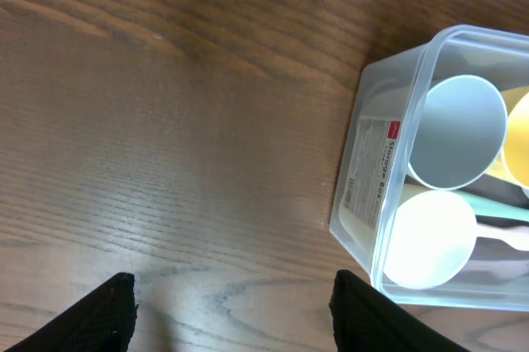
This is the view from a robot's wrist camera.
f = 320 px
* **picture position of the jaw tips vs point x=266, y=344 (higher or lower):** higher
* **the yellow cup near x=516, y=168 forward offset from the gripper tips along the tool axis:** 138 millimetres
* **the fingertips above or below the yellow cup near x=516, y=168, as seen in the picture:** below
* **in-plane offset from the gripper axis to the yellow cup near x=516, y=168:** right 209 millimetres; down 25 millimetres
